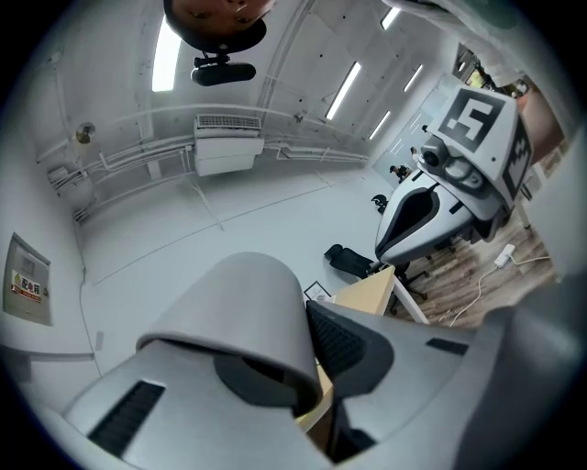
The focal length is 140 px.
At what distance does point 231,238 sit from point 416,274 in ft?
6.983

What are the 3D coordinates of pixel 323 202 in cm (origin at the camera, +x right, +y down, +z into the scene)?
(51.7, -57.6, 245.8)

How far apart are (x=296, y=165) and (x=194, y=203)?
2.228m

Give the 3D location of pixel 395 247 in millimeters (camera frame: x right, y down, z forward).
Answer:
(110, 15, 131)

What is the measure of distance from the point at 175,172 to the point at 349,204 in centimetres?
313.3

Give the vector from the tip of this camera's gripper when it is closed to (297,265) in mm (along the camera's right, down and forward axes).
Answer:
(23, 312, 1452)

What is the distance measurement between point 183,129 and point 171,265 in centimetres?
167.7

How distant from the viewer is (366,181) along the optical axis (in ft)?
13.936

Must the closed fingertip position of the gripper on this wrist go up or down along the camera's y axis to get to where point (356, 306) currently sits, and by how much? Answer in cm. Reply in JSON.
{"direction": "down", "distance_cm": 30.1}

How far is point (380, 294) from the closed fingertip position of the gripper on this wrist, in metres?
0.594

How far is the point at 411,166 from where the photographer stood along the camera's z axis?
12.530ft

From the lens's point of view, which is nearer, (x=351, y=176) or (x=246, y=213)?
(x=246, y=213)

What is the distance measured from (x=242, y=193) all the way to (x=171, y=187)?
0.985 meters

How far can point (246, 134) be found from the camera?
1.502 metres

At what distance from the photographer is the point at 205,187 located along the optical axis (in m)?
1.650

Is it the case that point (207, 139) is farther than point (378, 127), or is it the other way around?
point (378, 127)

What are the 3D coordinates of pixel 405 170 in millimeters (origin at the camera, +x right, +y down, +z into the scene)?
(3068, -1765, 3029)

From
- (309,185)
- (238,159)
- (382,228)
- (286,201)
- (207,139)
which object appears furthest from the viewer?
(309,185)

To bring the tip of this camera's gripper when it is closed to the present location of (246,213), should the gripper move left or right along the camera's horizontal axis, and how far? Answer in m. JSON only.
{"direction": "left", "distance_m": 0.623}

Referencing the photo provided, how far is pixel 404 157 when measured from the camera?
3896 mm

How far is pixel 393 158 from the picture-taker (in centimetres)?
417.0

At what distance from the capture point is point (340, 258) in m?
1.642

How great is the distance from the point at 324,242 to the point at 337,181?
6.677ft

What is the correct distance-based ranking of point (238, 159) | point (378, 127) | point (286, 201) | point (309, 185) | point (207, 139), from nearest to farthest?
point (207, 139)
point (238, 159)
point (286, 201)
point (309, 185)
point (378, 127)

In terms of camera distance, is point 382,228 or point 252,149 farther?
point 252,149

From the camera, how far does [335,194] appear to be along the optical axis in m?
2.802

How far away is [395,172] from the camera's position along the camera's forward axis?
3.259 metres
